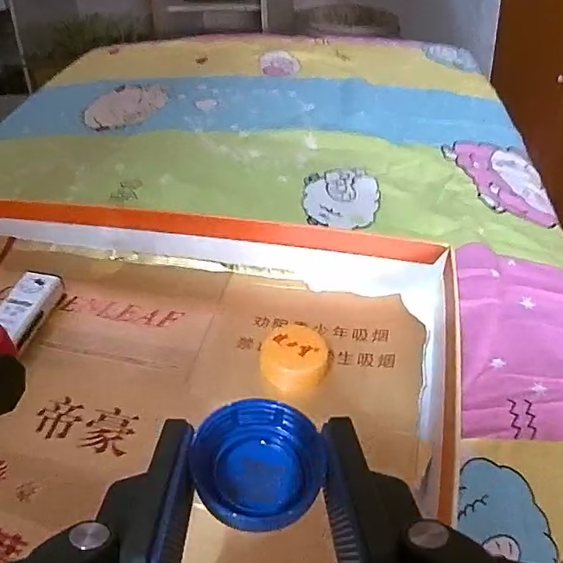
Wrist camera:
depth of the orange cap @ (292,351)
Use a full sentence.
The camera's distance to the orange cap @ (292,351) comes out to 228 millimeters.
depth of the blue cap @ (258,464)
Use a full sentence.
The camera's distance to the blue cap @ (258,464) comes out to 112 millimeters.
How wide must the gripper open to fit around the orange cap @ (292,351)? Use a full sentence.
The orange cap @ (292,351) has a width of 30 millimeters.
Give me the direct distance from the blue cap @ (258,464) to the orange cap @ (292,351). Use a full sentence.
The 3D distance between the blue cap @ (258,464) and the orange cap @ (292,351) comes to 118 millimeters.
